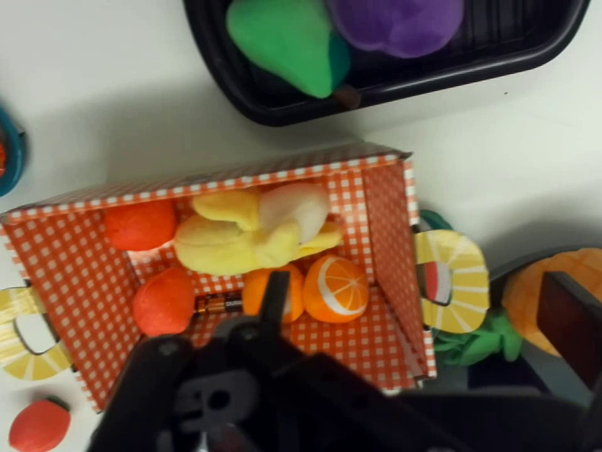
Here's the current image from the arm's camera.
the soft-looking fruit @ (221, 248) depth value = 35 centimeters
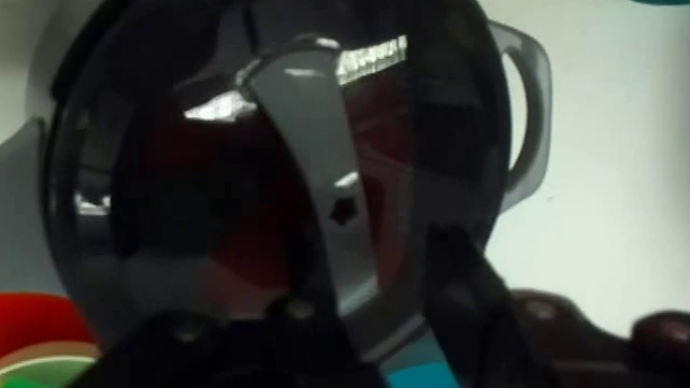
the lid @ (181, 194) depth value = 16 centimeters
